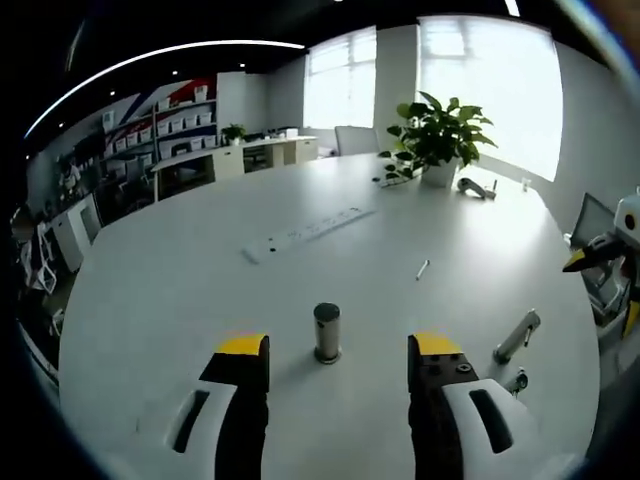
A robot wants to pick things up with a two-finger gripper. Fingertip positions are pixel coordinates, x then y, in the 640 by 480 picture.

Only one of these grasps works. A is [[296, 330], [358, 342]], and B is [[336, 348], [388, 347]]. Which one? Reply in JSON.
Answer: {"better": "A", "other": "finger_hits_object"}

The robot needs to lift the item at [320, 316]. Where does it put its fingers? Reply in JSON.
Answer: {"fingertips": [[302, 334], [352, 335]]}

